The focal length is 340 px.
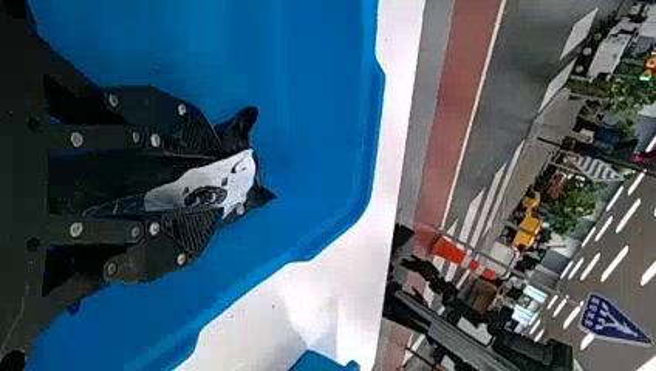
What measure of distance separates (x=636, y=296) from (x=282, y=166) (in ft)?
26.763

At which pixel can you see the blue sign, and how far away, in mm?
(611, 319), 2946 mm

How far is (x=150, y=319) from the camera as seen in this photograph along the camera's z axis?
18.6 cm

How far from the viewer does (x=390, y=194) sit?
499 mm

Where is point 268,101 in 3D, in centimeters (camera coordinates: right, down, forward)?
(-4.4, -6.1, 24.7)

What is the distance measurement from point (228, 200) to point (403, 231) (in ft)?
6.579

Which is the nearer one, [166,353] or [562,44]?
[166,353]

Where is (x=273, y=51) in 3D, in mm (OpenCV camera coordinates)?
(-38, -91, 230)

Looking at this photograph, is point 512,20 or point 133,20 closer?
point 133,20

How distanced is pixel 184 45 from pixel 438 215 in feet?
12.549

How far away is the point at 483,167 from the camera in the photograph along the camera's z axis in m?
4.418

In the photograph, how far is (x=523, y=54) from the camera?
3.757 m

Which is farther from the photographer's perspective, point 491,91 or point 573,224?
point 573,224

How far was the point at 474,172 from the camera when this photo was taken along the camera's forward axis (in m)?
4.137

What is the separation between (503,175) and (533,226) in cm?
347.4

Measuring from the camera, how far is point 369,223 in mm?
488

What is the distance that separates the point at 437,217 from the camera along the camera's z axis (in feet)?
12.323

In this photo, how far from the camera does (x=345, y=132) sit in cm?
24.0
